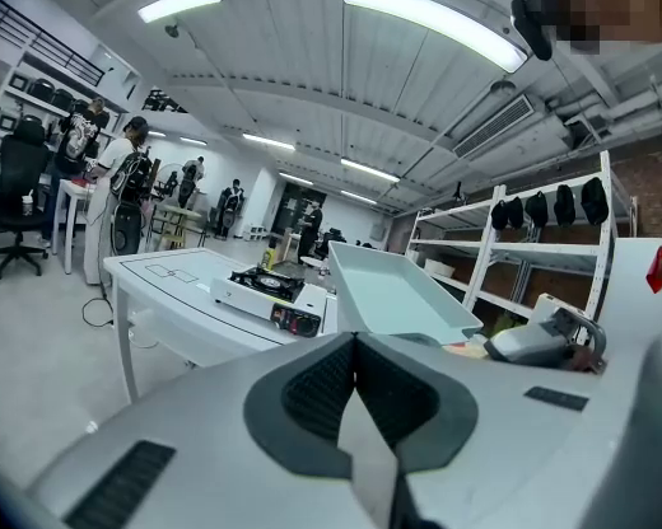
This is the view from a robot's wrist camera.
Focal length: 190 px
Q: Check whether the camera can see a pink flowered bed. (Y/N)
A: N.
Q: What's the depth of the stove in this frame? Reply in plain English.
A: Looking through the camera, the stove is about 0.6 m away.
